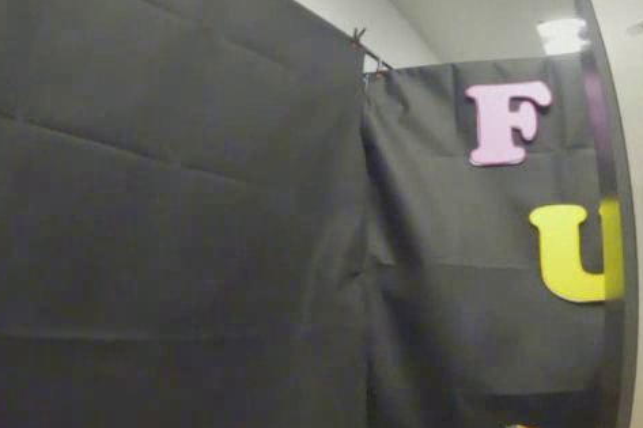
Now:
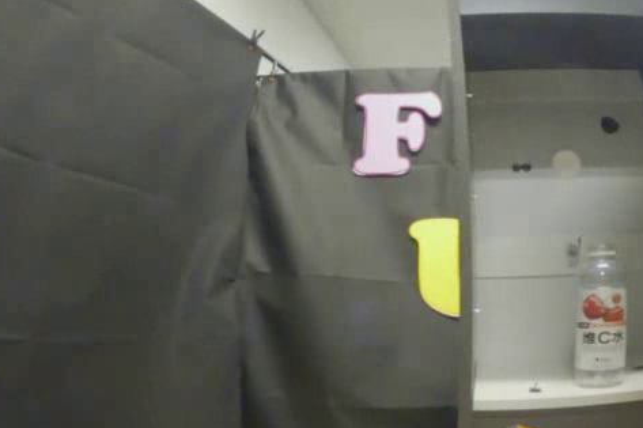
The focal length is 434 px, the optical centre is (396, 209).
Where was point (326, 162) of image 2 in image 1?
[443, 154]
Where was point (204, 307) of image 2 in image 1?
[329, 301]
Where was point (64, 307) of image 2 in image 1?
[192, 305]
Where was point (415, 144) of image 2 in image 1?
[528, 133]
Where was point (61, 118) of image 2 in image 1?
[180, 118]
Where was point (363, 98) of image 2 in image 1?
[473, 90]
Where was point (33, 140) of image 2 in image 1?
[152, 139]
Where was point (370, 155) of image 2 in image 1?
[485, 145]
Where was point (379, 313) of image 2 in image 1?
[504, 300]
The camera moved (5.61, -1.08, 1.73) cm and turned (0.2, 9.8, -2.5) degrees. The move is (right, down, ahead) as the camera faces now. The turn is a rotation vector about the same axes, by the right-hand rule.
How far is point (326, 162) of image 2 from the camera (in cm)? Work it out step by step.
Match in image 1: (443, 154)
Lens distortion: too large to triangulate
Depth ≈ 52.2 cm
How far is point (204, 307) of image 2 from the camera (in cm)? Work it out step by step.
Match in image 1: (329, 301)
Lens distortion: too large to triangulate
Depth ≈ 46.2 cm
